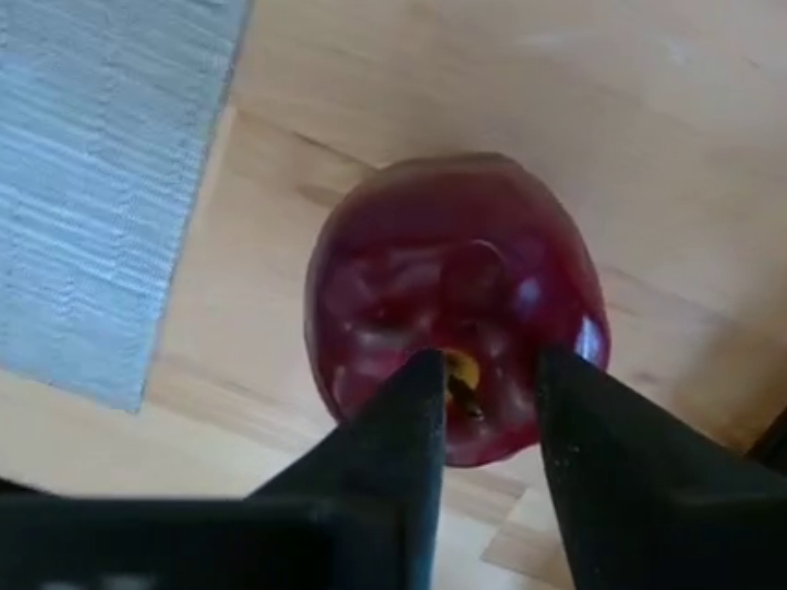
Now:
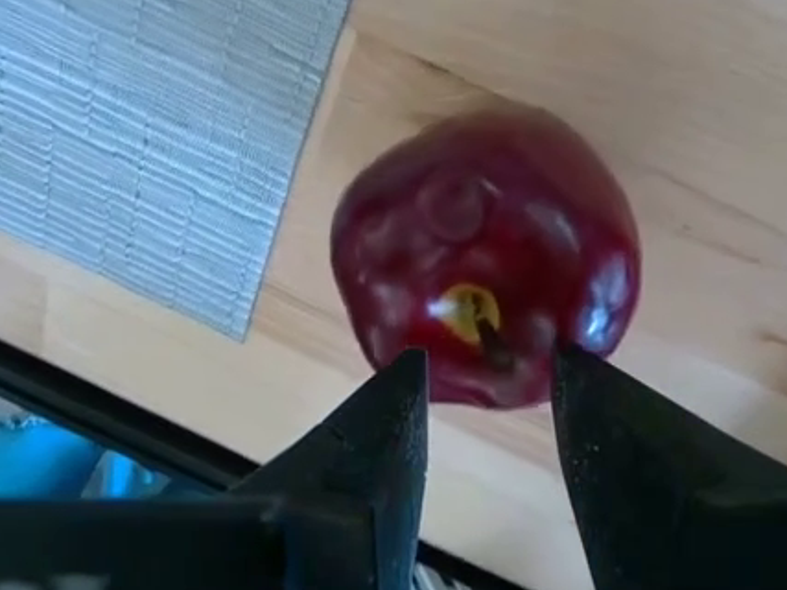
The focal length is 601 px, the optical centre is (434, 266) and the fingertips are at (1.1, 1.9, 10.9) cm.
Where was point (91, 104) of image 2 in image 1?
out of view
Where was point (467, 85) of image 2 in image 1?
[349, 160]
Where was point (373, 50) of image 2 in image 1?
[255, 127]
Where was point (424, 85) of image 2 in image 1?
[309, 160]
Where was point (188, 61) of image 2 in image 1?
[57, 139]
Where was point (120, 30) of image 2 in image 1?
out of view
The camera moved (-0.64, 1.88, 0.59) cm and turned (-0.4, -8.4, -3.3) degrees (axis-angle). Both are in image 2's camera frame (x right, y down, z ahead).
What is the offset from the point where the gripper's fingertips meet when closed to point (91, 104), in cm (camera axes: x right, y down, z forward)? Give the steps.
In image 1: out of view, so can't triangulate
Depth by eye ≈ 20.1 cm
Right of the camera ≈ -11.6 cm
Down from the camera ≈ -5.5 cm
From the fingertips = (right, down, depth) - fingertips = (-11.6, -5.5, 20.1) - (1.1, 1.9, 10.9) = (-12.7, -7.4, 9.2) cm
Would the fingertips close on that exact spot? no
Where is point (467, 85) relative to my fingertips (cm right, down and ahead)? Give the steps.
In image 1: (349, 160)
Lens distortion: small
Without the rotation = (349, 160) rotated by (0.4, 8.4, 3.3) degrees = (444, 154)
Shift in y = 154 - 85 = 69 px
Pixels from centre = 154 - 266 = -112 px
Depth = (focal length · move down - pixels from centre · move ahead) / shift = (601 · 1.88 - (-112) · 0.59) / 69 = (1129.88 - (-66.08)) / 69 = 1195.96 / 69 = 17.3 cm
Right of the camera = (x - centre x) · depth / focal length = (467 - 434) · 17.3 / 601 = 0.9 cm
Down from the camera = (y - centre y) · depth / focal length = (85 - 266) · 17.3 / 601 = -5.2 cm
From the fingertips = (right, down, depth) - fingertips = (0.9, -5.2, 17.3) - (1.1, 1.9, 10.9) = (-0.2, -7.1, 6.4) cm
Would the fingertips close on that exact spot? no
